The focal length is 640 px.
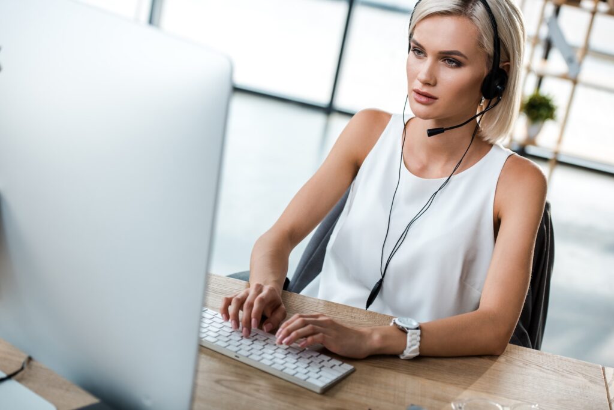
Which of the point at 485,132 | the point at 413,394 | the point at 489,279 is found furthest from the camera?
the point at 485,132

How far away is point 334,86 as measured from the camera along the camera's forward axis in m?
7.16

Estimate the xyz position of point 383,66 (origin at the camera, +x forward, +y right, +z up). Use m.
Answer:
(7.48, 0.90, 1.63)

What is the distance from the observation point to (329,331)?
106cm

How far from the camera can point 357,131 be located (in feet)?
5.59

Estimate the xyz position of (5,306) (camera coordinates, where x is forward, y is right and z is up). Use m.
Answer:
(0.78, -0.37, -0.12)

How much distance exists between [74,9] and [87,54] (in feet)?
0.18

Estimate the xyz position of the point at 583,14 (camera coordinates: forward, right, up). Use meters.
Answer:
(7.16, 3.11, 2.14)

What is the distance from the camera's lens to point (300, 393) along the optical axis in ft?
3.08

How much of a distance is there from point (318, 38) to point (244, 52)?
913 mm

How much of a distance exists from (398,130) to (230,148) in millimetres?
3513

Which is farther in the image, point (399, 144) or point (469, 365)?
point (399, 144)

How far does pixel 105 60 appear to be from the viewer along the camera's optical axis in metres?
0.64

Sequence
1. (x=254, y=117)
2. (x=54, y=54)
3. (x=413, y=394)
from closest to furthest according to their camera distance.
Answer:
1. (x=54, y=54)
2. (x=413, y=394)
3. (x=254, y=117)

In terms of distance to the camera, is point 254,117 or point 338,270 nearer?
point 338,270

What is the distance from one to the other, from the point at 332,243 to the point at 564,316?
94.2 inches

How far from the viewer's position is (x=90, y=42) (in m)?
0.65

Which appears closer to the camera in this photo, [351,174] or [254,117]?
[351,174]

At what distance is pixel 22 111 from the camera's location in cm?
71

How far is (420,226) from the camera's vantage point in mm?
1590

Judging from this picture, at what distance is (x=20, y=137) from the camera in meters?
0.71

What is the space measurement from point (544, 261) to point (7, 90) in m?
1.30

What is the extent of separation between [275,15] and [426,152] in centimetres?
617
